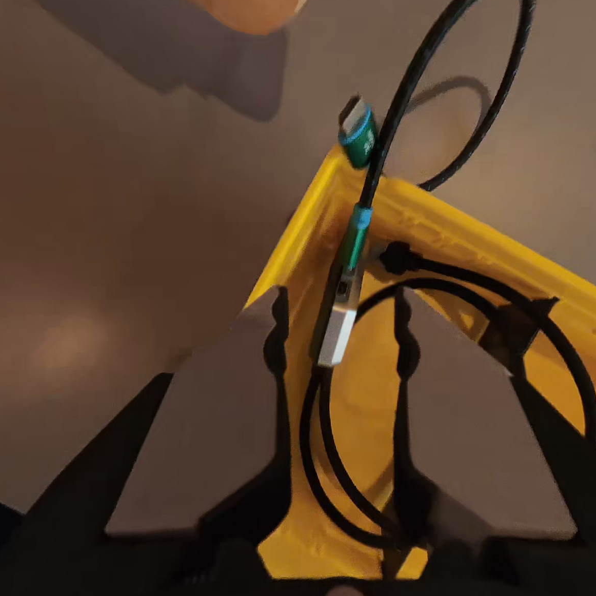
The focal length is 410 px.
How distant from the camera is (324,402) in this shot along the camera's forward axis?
0.939ft

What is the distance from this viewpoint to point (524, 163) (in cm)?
28.6

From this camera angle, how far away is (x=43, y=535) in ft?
0.209

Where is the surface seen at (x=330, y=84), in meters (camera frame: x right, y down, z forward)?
(0.027, -0.147, 0.303)

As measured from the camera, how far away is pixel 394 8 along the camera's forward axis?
0.970ft

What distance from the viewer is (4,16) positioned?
33.1 centimetres

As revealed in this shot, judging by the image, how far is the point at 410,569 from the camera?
0.249 metres

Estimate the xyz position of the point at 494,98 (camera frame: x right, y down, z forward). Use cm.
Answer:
(13.6, -13.1, 27.4)

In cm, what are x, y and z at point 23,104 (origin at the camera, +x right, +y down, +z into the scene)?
(-18.8, -13.4, 33.1)

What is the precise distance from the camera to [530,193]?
28.6cm

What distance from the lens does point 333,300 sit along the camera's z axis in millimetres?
211

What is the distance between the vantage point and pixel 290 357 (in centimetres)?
30.7
